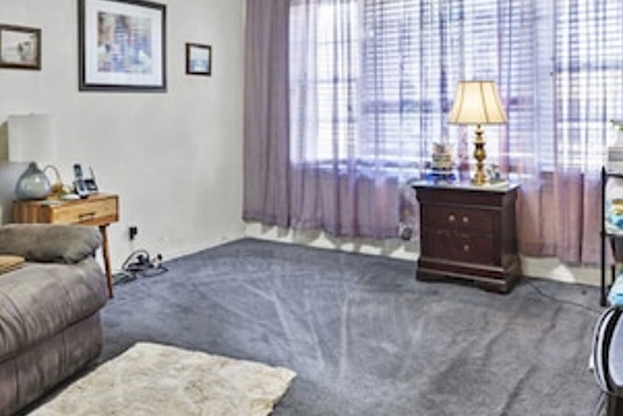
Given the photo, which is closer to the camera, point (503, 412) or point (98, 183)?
point (503, 412)

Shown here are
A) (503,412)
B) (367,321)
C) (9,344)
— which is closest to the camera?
(9,344)

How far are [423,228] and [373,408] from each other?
1.91 meters

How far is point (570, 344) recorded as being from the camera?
3.19 m

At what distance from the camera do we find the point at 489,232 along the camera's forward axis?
3990 mm

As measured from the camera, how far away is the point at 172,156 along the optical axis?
4571 mm

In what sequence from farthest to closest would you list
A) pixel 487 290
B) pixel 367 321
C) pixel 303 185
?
pixel 303 185
pixel 487 290
pixel 367 321

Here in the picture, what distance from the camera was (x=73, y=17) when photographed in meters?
3.63

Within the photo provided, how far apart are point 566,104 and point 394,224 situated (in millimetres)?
1421

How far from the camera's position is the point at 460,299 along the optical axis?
12.7 feet

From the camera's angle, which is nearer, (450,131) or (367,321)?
(367,321)

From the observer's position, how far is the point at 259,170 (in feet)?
17.1

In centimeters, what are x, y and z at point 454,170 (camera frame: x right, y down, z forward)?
(93, -27, 430)

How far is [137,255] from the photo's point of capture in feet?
14.0

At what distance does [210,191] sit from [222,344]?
2.15 m

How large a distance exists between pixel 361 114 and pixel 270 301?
1693 mm

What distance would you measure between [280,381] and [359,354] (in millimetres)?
489

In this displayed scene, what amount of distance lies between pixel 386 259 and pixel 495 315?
4.15 ft

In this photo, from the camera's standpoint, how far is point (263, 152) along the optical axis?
17.0 ft

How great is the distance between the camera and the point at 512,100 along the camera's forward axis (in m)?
4.17

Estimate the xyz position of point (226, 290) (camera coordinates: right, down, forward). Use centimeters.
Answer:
(-54, 49, 387)

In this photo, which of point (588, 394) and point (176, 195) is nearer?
point (588, 394)

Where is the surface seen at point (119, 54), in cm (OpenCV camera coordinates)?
(-131, -104, 399)
